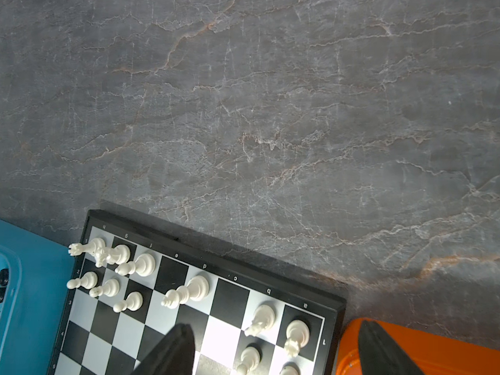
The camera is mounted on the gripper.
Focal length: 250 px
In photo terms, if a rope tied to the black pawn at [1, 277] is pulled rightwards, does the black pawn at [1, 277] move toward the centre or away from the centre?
Toward the centre.
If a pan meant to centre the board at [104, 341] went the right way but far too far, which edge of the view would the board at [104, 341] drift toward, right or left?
Right.
